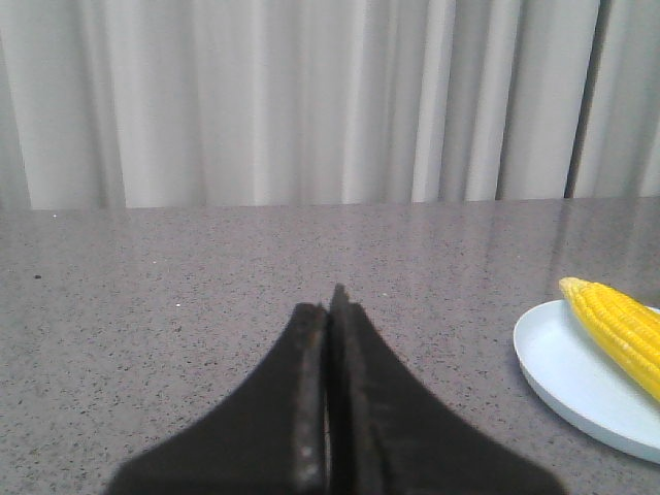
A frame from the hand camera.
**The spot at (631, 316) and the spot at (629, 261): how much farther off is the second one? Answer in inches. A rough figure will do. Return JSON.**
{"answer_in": 8}

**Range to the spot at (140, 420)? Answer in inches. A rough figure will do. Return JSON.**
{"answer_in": 13}

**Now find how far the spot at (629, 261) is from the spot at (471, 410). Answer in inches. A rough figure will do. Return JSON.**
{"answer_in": 14}

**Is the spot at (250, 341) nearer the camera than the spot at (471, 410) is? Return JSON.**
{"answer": false}

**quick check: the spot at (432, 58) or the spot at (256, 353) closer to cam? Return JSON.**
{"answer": "spot at (256, 353)"}

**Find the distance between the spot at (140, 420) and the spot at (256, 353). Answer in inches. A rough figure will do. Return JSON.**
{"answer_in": 4}

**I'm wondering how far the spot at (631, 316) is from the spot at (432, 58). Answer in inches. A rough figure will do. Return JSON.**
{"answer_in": 18}

